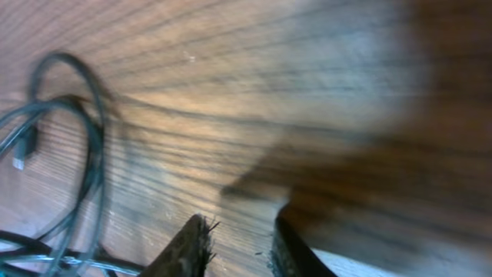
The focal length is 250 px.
* **the black plug near (26,145) L/R:** left
